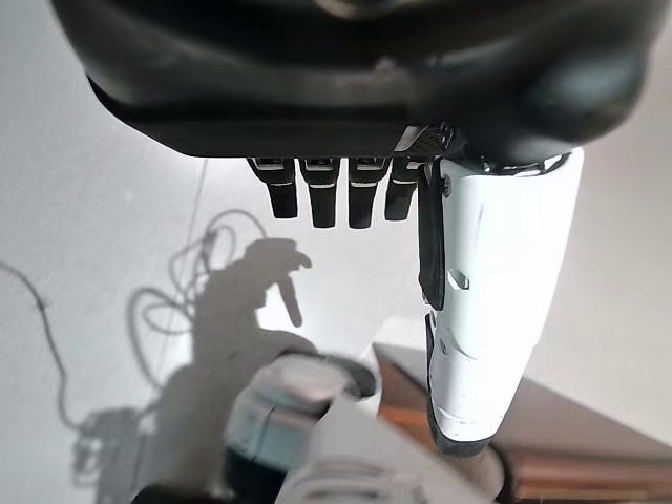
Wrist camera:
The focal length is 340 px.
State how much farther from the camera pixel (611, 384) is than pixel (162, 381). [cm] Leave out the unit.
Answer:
19.9
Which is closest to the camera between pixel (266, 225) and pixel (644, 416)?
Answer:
pixel (266, 225)
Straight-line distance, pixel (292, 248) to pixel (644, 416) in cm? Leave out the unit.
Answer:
89.0
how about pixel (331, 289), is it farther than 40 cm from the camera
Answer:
Yes
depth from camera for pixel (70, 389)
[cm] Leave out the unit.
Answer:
54.3
